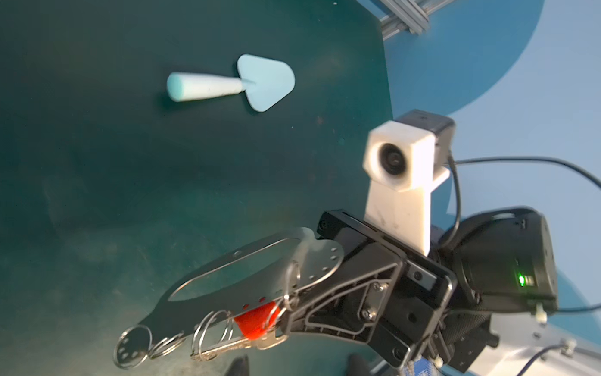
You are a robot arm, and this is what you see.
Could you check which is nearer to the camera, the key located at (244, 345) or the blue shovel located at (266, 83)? The key.
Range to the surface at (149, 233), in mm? About 291 millimeters.
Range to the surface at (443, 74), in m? About 0.682 meters.
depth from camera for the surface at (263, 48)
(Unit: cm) About 44.4 centimeters.
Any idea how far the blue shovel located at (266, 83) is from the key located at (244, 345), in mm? About 344 millimeters.
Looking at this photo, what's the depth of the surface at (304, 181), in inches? About 18.4 inches.
